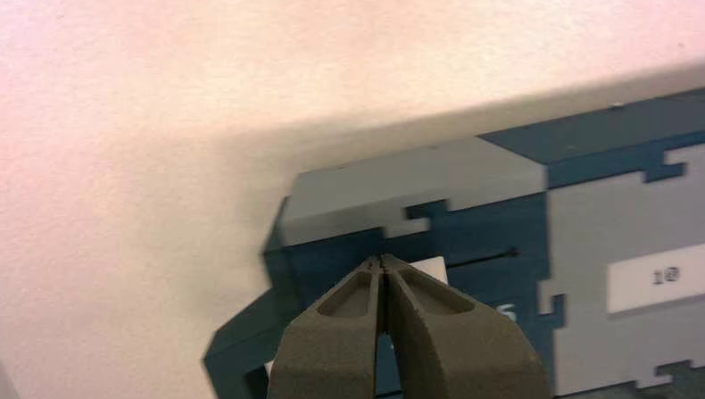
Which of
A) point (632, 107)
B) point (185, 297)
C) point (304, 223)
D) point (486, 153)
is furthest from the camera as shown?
point (185, 297)

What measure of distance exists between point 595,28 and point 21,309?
0.38 meters

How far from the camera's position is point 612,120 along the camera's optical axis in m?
0.18

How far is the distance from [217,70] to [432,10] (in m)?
0.12

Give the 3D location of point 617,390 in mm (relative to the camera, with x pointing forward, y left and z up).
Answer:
(171, -121, -87)

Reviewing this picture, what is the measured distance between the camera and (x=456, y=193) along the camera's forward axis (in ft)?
0.46

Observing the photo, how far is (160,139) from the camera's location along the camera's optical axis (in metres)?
0.22

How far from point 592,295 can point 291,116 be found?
168 mm

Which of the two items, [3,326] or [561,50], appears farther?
[3,326]

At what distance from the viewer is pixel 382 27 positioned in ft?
0.67

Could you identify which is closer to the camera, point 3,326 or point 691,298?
point 691,298

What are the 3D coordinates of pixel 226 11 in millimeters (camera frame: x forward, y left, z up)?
(198, 65, 96)

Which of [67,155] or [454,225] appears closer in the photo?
[454,225]

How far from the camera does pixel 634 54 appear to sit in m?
0.21

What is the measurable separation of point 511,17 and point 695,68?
11.3cm

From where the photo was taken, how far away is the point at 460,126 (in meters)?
0.22

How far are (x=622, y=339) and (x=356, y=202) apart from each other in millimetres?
131

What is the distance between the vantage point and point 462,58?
0.21 metres

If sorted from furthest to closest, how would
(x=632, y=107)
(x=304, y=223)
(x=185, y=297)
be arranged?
(x=185, y=297) → (x=632, y=107) → (x=304, y=223)

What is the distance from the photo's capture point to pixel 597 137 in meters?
0.16

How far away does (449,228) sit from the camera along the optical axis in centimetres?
14.4

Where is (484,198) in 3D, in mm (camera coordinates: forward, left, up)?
(141, -48, 0)

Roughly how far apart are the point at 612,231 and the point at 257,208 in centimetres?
17.7
